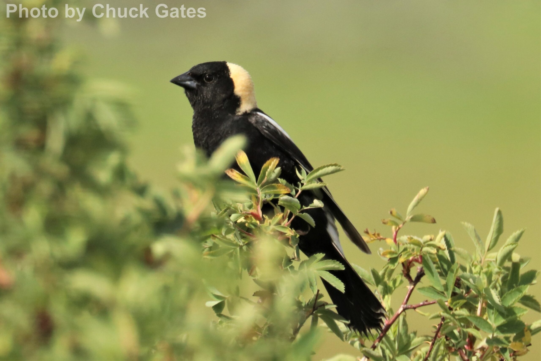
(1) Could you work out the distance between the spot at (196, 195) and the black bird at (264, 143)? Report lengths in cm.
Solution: About 21.2 centimeters.
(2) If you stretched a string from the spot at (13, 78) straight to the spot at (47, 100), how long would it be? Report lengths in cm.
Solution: About 1.0 centimeters.
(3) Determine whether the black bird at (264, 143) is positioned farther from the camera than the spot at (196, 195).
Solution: Yep.
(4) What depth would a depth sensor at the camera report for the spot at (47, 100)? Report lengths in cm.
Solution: About 17.7 centimeters.
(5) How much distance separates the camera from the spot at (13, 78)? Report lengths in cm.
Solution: About 17.8 centimeters.
